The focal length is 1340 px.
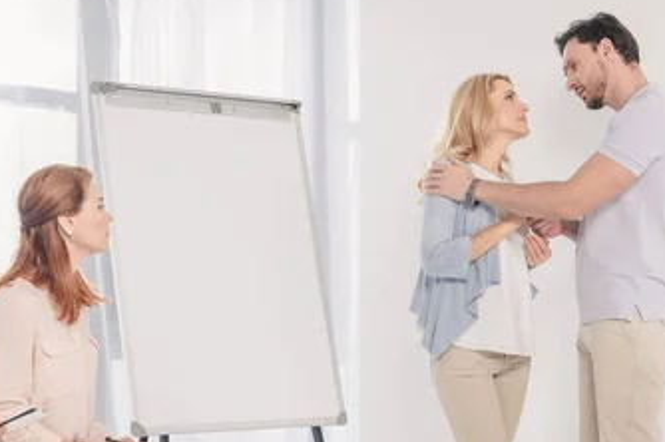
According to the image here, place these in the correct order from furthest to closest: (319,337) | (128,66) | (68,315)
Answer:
(128,66)
(319,337)
(68,315)

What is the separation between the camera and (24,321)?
2.98m

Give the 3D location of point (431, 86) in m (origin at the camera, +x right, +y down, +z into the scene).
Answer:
(0.34, -0.46, 4.64)

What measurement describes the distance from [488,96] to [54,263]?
131 centimetres

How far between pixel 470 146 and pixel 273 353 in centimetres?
81

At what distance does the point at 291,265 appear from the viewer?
3641 millimetres

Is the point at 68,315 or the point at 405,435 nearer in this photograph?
the point at 68,315

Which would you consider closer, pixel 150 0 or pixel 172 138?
pixel 172 138

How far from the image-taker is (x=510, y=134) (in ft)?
12.4

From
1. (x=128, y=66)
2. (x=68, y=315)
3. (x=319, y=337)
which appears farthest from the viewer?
(x=128, y=66)

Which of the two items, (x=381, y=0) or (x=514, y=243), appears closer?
(x=514, y=243)

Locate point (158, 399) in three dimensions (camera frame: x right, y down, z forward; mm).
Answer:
(-430, 441, 3343)

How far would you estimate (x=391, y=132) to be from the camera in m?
4.74

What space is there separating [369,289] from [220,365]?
1.40 m

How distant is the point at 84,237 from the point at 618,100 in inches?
56.8

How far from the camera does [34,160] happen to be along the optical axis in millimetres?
4319

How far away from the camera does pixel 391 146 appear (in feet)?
15.5

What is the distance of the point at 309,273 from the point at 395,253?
42.5 inches

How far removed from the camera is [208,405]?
11.1 ft

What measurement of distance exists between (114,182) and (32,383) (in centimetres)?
64

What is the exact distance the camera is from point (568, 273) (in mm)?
4255

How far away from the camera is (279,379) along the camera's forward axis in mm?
3519

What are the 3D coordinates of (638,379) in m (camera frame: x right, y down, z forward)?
(0.78, 0.41, 3.39)
